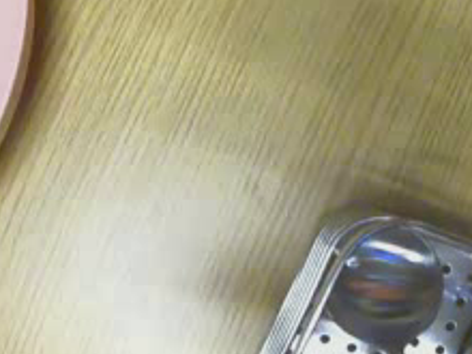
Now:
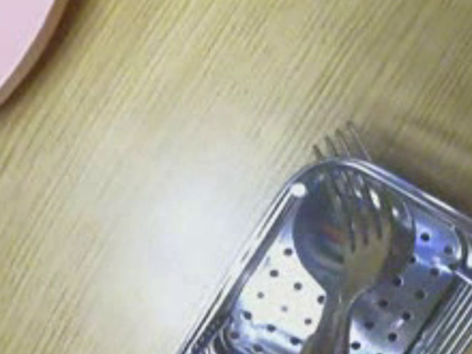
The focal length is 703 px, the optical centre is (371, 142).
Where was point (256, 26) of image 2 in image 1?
[236, 69]
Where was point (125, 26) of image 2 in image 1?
[93, 83]
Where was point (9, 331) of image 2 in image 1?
out of view
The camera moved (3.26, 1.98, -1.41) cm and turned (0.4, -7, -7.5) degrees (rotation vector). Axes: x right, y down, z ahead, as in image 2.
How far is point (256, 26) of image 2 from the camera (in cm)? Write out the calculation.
In image 1: (236, 69)
Lens distortion: too large to triangulate
Depth: about 28.0 cm
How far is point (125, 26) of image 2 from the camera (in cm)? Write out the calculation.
In image 1: (93, 83)
Lens distortion: too large to triangulate
Depth: about 27.8 cm
